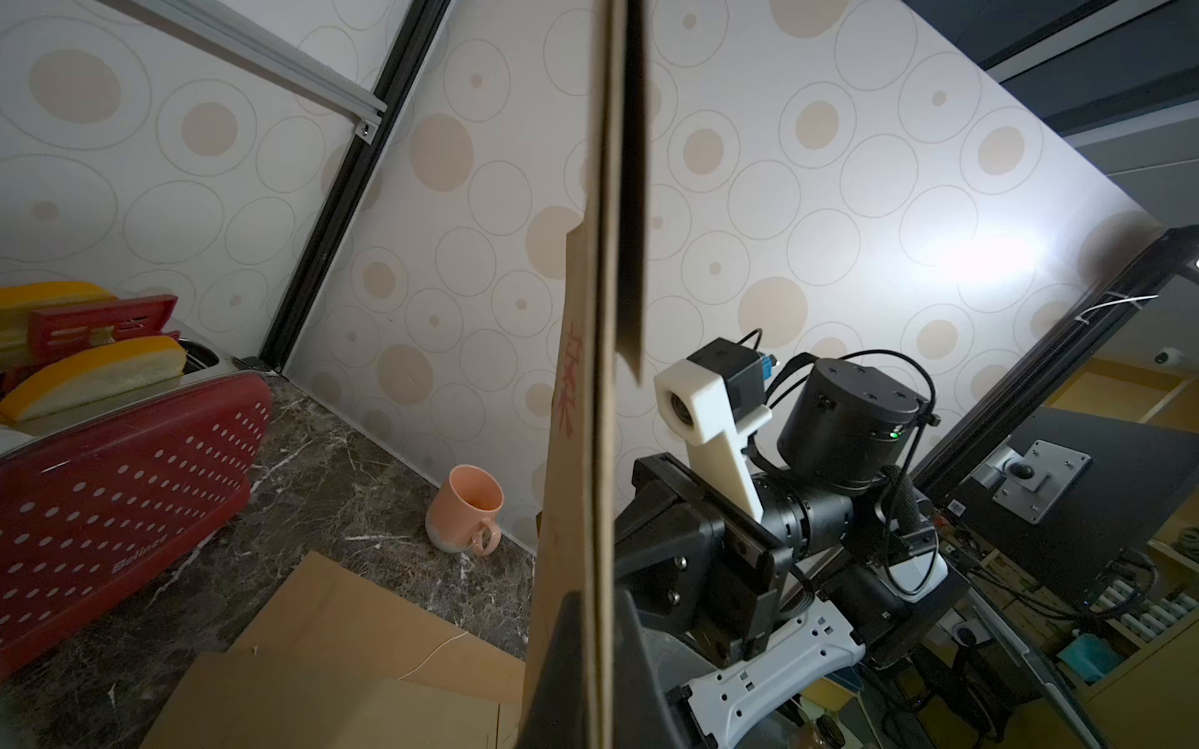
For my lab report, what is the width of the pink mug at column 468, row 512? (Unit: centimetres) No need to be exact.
Best guess: 10cm.
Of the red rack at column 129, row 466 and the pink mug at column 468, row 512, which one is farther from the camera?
Farther: the pink mug
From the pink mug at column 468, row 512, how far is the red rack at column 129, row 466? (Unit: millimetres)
Estimated: 346mm.
